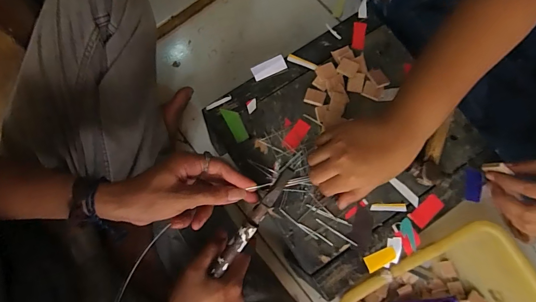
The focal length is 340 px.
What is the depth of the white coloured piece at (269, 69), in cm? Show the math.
Endpoints: (253, 75), (285, 61)
Physical size ≈ 4.8 cm
Size in pixels = √((285 − 253)² + (75 − 61)²) = 35 px
Distance = focal length × physical size / size in pixels = 340 × 4.8 / 35 = 46.6 cm
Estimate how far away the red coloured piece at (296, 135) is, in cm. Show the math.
Endpoints: (306, 121), (286, 148)
Physical size ≈ 4.2 cm
Size in pixels = √((306 − 286)² + (148 − 121)²) = 34 px
Distance = focal length × physical size / size in pixels = 340 × 4.2 / 34 = 42.0 cm
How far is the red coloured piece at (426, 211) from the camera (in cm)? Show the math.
Endpoints: (413, 223), (439, 198)
Physical size ≈ 4.3 cm
Size in pixels = √((439 − 413)² + (223 − 198)²) = 36 px
Distance = focal length × physical size / size in pixels = 340 × 4.3 / 36 = 40.6 cm
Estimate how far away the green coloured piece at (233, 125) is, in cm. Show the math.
Endpoints: (223, 108), (242, 142)
Physical size ≈ 5.0 cm
Size in pixels = √((242 − 223)² + (142 − 108)²) = 39 px
Distance = focal length × physical size / size in pixels = 340 × 5.0 / 39 = 43.6 cm
